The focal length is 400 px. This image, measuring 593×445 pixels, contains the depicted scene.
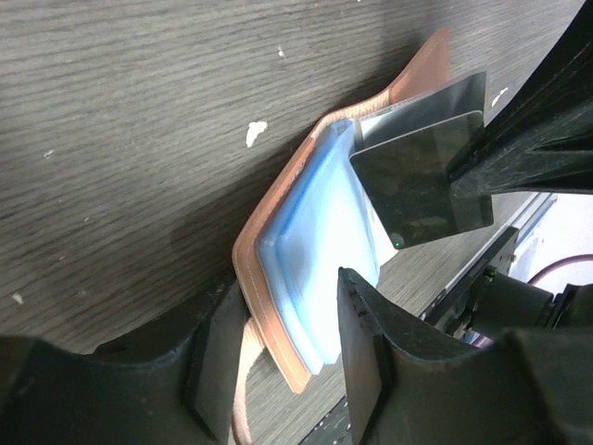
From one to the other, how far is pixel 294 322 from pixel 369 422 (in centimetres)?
7.6

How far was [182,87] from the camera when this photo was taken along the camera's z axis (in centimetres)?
11.1

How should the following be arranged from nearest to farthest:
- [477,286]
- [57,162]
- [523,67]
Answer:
[57,162] < [523,67] < [477,286]

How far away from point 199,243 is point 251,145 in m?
0.037

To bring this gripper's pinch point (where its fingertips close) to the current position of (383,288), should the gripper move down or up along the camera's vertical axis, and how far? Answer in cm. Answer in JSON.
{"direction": "down", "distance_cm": 2.3}

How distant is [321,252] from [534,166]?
0.091 meters

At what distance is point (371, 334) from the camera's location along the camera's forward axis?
8.2cm

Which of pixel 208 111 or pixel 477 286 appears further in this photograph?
pixel 477 286

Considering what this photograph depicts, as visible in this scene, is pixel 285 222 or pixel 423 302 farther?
pixel 423 302

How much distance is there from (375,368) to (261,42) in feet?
0.334

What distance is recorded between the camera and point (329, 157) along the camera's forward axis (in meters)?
0.154

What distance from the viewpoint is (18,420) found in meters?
0.032

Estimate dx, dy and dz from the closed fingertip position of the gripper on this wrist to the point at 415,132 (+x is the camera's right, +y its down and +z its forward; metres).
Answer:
(0.051, -0.056, 0.014)

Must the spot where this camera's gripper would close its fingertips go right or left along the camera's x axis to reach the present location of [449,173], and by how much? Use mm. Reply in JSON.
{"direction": "right", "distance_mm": 70}

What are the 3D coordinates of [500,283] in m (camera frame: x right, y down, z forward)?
(0.190, 0.056, 0.369)

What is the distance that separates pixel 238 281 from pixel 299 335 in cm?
4.6

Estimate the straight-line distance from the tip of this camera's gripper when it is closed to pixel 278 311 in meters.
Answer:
0.015

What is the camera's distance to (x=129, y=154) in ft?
0.349

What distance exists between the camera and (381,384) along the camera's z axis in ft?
0.221

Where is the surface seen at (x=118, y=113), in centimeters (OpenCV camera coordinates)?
(-4.5, -2.8, 10.1)

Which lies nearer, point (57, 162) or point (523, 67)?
point (57, 162)

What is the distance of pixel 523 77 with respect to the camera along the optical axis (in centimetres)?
31.7

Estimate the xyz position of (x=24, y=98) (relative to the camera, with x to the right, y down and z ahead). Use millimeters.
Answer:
(-59, -27, 86)

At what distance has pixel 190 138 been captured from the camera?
0.388ft

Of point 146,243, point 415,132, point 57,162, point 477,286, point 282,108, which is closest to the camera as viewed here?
point 57,162

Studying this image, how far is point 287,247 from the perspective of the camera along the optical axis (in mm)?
139

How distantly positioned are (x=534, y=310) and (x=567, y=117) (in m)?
0.266
